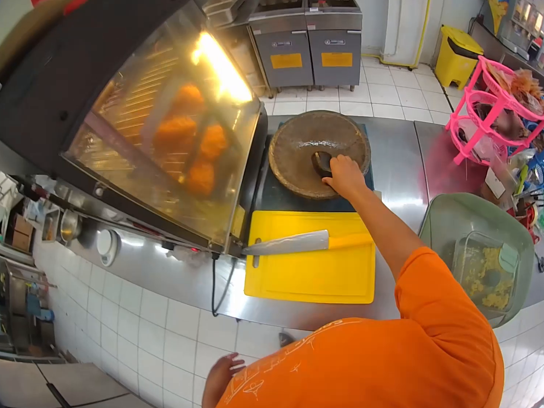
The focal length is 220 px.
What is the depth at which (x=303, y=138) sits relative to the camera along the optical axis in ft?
2.21

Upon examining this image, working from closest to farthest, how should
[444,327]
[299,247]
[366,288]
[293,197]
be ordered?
[444,327], [366,288], [299,247], [293,197]

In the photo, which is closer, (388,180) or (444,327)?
(444,327)

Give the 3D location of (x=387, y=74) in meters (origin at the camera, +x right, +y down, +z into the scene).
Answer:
(1.188, -1.331, 1.809)

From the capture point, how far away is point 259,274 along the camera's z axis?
0.59 meters

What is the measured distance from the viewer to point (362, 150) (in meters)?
0.59

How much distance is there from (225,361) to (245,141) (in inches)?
23.01

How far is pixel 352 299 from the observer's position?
51.0 cm

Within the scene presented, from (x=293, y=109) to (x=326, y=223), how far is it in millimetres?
1582

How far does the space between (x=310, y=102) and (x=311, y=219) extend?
1.63 m

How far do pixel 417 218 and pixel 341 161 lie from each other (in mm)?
290

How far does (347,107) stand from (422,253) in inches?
70.05

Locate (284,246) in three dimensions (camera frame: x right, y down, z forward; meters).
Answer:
(0.033, 0.114, 0.599)

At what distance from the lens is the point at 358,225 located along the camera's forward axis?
57.5 centimetres

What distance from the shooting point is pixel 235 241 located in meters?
0.57

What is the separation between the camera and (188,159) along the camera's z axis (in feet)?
1.30

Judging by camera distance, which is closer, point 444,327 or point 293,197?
point 444,327

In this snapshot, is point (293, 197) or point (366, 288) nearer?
point (366, 288)

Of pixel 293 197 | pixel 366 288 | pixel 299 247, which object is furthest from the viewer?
pixel 293 197

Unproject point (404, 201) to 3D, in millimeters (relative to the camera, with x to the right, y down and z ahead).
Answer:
(384, -4, 569)

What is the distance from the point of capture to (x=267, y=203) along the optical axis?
0.69m

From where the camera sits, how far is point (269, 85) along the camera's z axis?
180.7cm

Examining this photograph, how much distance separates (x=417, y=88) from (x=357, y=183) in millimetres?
2102
